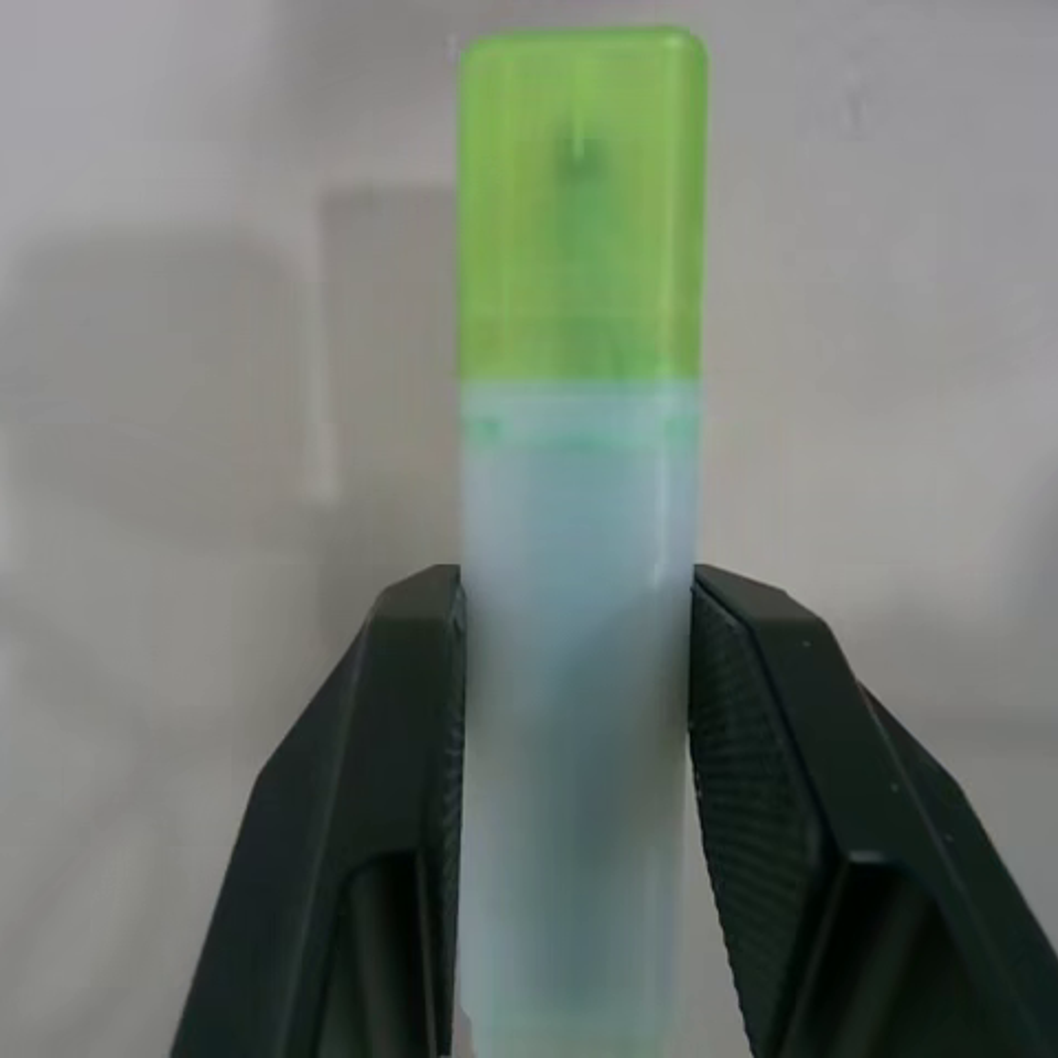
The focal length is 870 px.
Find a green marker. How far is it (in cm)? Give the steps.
Pixel: (580, 122)
Opposite edges: (463, 543), (693, 543)
Span in pixels = 693 - 463 = 230 px
True span: about 2.3 cm
Distance from the camera = focal length * true span / span in pixels = 870 * 2.3 / 230 = 8.7 cm
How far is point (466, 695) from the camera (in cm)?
9.0
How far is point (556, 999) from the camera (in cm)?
9.3
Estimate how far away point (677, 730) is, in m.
0.091
